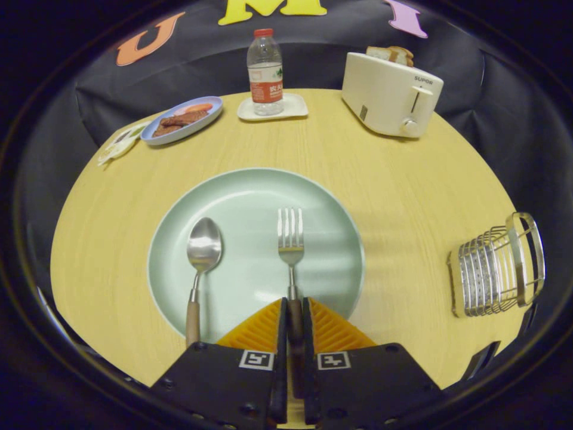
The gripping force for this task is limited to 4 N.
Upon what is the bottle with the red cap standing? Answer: On a small white dish
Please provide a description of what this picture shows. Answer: A gripper with orange fingers is positioned over a light wooden table set with a plate, cutlery, a bottle, a toaster, a metal wire rack and a dish of food.
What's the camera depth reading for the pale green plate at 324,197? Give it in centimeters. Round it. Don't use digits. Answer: Nineteen centimetres.
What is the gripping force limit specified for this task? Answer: The specified gripping force limit is 4 N.
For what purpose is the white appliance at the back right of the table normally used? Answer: It is normally used for toasting slices of bread.
